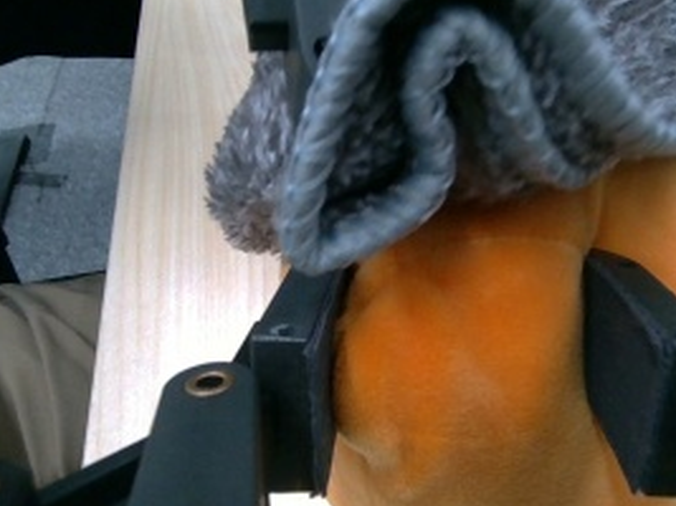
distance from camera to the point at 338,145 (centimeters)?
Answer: Maybe 6.1 cm.
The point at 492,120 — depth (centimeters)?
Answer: 6.5 cm from the camera.
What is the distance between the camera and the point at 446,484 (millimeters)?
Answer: Close to 78 mm.
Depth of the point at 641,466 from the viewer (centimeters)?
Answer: Depth: 6.7 cm.
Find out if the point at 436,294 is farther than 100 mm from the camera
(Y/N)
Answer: N
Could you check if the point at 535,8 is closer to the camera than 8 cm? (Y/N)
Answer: Y
